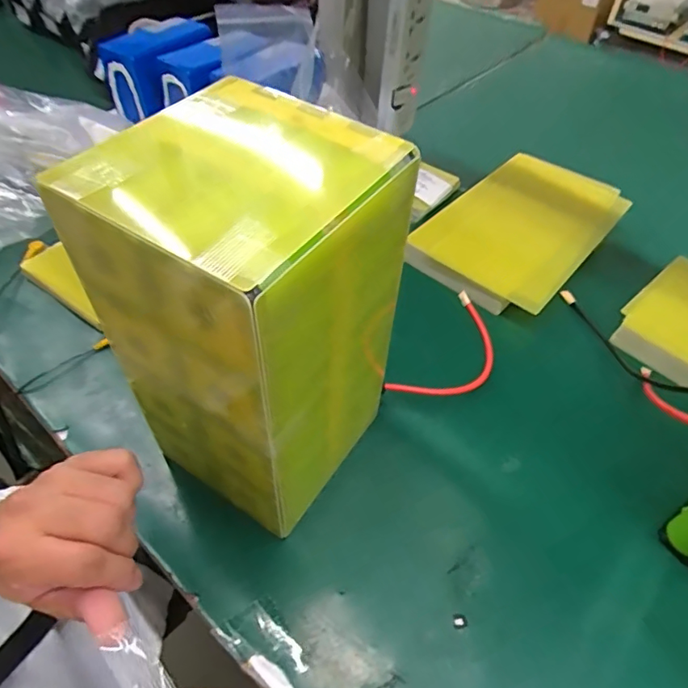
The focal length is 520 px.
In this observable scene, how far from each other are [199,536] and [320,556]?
100 mm

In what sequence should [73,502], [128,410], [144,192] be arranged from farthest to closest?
[128,410]
[73,502]
[144,192]

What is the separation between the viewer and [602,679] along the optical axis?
1.207ft

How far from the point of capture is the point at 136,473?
0.322 meters

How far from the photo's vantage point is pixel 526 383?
20.67 inches

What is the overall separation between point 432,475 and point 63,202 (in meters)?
0.349

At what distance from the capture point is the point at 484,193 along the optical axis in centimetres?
67.3

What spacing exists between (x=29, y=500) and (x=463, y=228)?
514 mm

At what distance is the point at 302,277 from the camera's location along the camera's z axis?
0.772 feet

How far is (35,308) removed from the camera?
573mm

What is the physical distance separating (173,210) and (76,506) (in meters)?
0.169

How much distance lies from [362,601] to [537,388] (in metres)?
0.268

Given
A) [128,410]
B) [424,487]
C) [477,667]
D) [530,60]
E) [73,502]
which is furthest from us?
[530,60]

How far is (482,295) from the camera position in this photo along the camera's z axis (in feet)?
1.956

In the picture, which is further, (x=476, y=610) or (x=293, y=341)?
(x=476, y=610)

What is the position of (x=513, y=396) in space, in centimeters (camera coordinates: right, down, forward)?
(16.7, 5.1, 51.5)

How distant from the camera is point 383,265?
0.324 metres

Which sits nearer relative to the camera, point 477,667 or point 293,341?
point 293,341

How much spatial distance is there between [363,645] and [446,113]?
3.057 ft

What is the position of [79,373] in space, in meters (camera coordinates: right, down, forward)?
(-0.263, 0.029, 0.519)

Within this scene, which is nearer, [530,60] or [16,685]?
[16,685]

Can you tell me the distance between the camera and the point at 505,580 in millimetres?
411

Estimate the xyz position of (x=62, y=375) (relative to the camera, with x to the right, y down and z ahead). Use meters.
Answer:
(-0.280, 0.031, 0.519)
